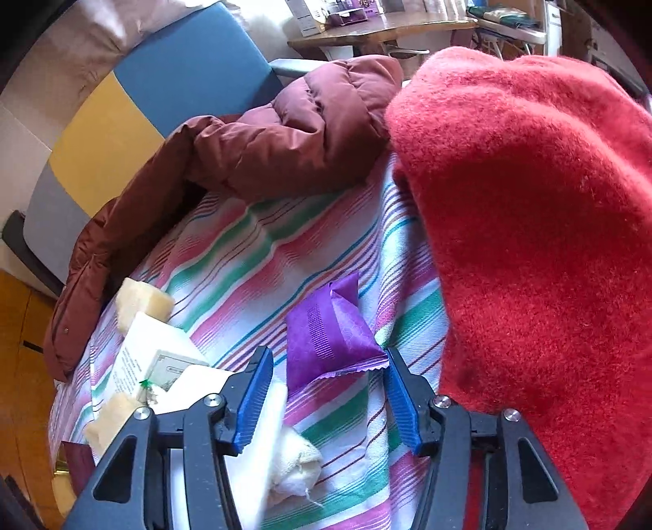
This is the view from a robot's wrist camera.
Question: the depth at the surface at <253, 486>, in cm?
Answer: The depth is 7.0 cm.

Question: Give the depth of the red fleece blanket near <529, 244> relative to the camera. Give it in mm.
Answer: Roughly 69 mm from the viewpoint.

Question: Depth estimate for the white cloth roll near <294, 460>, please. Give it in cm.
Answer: About 9.4 cm from the camera.

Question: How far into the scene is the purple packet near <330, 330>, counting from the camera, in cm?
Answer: Looks like 11.2 cm.

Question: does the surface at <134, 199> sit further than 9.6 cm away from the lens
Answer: Yes

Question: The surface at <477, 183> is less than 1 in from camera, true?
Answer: No

